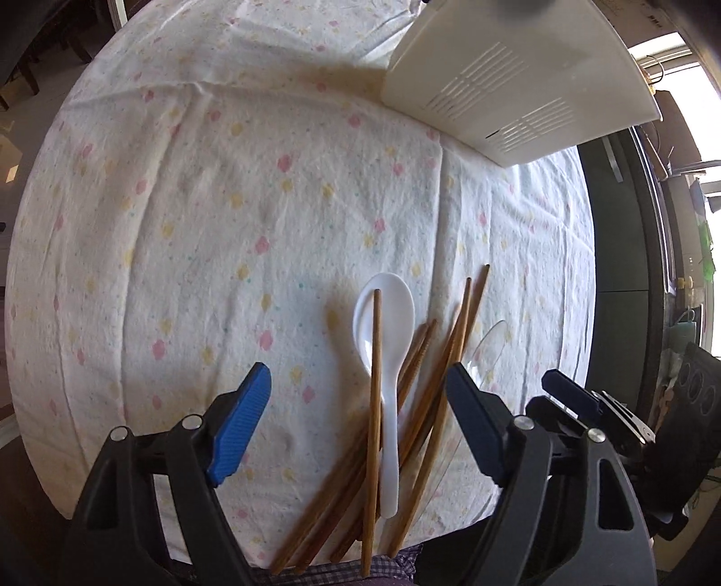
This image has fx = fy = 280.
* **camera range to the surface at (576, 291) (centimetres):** 24.1
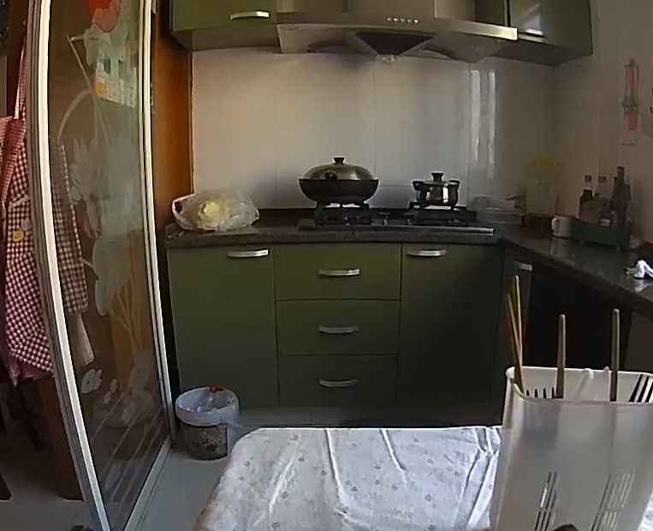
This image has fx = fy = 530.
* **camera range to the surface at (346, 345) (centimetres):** 202.2
